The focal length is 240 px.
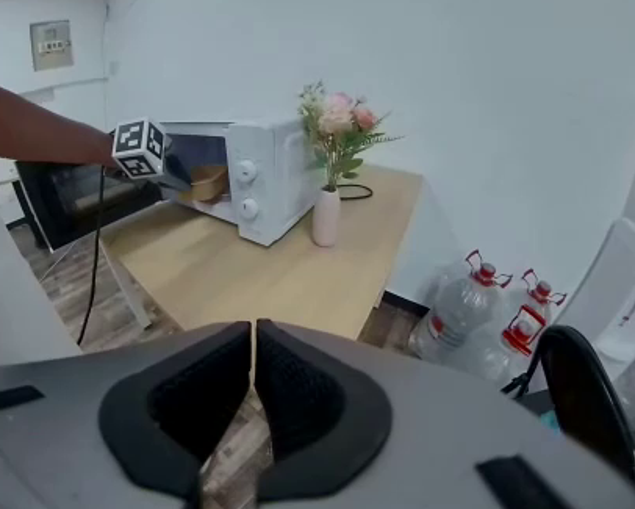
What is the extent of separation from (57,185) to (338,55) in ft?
3.676

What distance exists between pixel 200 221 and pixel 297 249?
26.6 centimetres

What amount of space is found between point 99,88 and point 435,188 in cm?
342.5

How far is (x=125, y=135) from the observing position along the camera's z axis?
25.7 cm

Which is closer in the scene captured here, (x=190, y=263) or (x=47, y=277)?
(x=190, y=263)

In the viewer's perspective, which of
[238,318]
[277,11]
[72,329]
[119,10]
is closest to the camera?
[238,318]

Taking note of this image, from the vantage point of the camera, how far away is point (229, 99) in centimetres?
113.7

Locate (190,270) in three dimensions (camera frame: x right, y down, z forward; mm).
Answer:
(-238, 38, 411)

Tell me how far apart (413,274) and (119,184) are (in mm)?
1285

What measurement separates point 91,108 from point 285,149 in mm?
3109

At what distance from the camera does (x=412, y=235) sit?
3.653ft

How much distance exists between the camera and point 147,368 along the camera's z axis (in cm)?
6.2

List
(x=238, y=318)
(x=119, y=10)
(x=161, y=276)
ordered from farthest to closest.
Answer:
(x=119, y=10) → (x=161, y=276) → (x=238, y=318)

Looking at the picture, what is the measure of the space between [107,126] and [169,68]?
1.607m

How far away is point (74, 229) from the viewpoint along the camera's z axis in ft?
1.259

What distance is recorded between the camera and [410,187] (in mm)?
836

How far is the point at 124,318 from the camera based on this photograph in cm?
104.5

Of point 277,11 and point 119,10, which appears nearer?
point 277,11

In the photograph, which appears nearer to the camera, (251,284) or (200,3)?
(251,284)

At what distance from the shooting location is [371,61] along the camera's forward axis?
0.782 metres

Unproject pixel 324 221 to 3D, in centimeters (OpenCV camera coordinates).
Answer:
(1.5, -6.4, 47.3)

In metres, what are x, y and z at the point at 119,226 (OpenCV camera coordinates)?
(-0.522, -0.054, 0.488)

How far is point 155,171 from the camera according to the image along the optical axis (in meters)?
0.308
